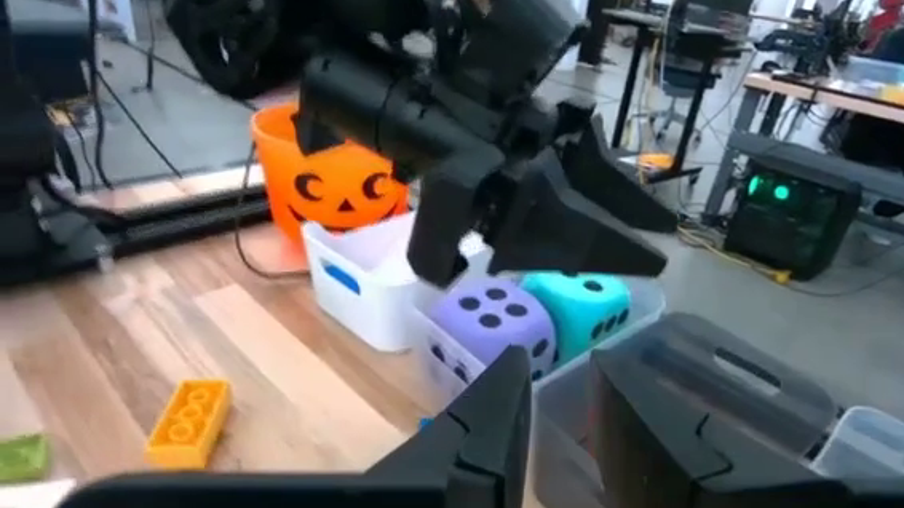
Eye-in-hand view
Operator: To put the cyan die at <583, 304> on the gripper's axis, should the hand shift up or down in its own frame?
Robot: down
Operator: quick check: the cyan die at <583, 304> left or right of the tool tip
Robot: right
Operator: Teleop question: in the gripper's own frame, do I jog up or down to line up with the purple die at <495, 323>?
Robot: down
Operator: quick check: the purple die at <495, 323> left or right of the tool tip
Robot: left
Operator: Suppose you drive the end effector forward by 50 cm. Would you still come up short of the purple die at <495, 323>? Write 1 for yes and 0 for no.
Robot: 0
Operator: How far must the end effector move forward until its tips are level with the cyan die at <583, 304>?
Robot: ~29.5 cm
